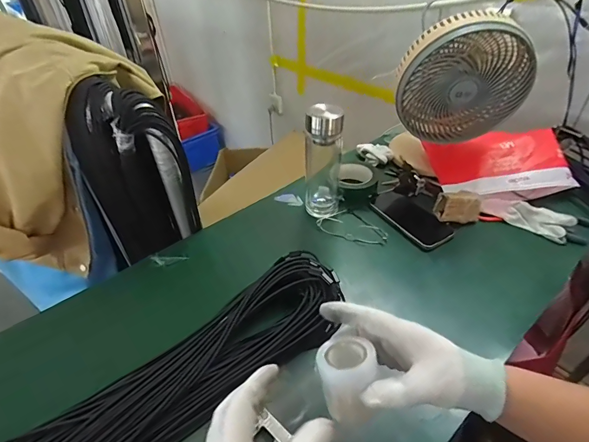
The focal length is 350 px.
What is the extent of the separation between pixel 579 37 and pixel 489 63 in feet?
1.232

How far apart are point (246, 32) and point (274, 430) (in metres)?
1.625

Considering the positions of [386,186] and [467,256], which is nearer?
[467,256]

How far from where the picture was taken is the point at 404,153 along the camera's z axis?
0.799 m

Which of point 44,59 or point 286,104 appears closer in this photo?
point 44,59

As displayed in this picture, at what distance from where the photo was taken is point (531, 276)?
21.79 inches

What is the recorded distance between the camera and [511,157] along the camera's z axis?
2.224ft

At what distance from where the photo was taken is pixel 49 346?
1.758 ft

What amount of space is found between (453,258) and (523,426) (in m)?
0.300

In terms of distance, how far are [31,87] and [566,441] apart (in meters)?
0.753

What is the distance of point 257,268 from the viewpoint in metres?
0.693

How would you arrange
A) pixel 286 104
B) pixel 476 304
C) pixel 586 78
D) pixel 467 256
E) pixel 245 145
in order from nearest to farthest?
pixel 476 304, pixel 467 256, pixel 586 78, pixel 286 104, pixel 245 145

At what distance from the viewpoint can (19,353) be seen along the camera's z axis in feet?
1.656

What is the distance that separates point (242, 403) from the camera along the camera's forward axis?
271mm

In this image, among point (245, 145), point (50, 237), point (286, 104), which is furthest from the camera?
point (245, 145)

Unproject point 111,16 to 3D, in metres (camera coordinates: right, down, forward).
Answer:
(-0.439, -0.489, 0.848)

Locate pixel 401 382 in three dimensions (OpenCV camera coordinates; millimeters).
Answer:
(86, 130, 285)

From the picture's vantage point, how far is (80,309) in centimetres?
58.4

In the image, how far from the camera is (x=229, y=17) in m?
1.598

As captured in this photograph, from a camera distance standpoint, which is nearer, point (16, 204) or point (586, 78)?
point (16, 204)

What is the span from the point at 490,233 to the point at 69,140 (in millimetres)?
719

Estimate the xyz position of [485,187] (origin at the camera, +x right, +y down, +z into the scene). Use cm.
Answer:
(36.2, -6.3, 67.1)

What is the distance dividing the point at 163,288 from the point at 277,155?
3.449 feet
